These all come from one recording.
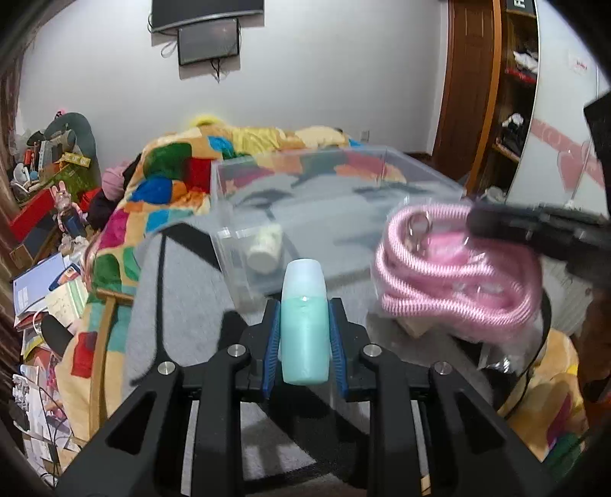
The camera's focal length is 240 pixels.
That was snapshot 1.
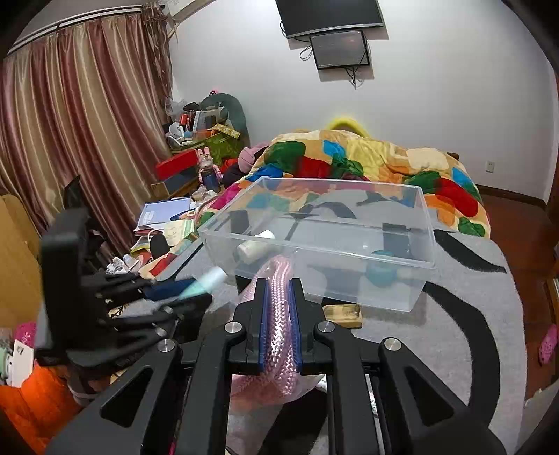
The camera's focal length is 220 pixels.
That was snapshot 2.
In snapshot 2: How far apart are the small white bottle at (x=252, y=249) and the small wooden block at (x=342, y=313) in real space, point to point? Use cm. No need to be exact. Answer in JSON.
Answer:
{"estimate_cm": 11}
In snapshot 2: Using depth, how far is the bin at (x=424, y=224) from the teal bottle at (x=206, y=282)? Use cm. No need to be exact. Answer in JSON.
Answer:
{"estimate_cm": 24}
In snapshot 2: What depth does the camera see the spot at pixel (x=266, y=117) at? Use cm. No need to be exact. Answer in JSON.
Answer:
{"estimate_cm": 171}
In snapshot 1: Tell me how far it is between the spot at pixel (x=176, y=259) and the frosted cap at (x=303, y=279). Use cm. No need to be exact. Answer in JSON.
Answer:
{"estimate_cm": 18}
